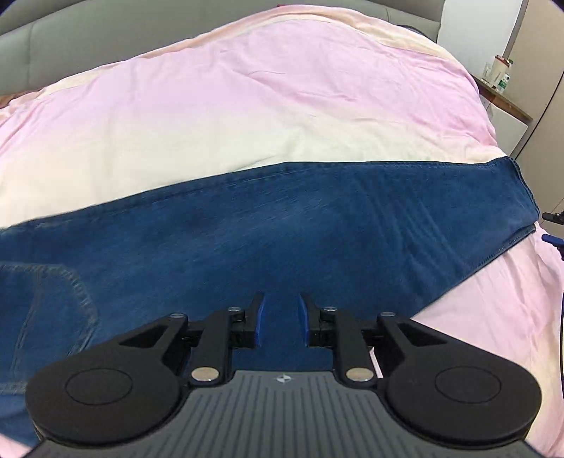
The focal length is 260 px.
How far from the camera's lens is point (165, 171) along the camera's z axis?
279 millimetres

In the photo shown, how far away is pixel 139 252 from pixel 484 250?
1.333 ft

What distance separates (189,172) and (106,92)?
1.047 feet

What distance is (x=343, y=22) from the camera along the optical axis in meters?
0.521

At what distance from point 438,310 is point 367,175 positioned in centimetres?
17.8

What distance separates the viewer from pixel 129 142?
29.7 centimetres

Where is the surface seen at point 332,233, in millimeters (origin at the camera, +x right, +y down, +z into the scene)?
(48, -2, 258)

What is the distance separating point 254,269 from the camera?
222mm

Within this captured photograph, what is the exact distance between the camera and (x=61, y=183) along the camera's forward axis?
0.238 meters

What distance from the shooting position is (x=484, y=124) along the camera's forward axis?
0.489 metres

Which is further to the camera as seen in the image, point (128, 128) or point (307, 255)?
point (128, 128)

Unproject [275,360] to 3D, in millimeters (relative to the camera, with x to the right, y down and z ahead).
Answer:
(-6, 92, 179)

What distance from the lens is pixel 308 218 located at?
0.265m

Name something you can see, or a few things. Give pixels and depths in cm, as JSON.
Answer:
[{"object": "bed", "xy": [247, 99], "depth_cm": 40.4}, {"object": "jeans", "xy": [282, 226], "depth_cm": 25.6}]

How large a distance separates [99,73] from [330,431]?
29.93 inches

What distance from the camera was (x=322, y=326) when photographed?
0.321 ft

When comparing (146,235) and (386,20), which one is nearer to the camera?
(146,235)

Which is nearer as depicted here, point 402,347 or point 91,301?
point 402,347
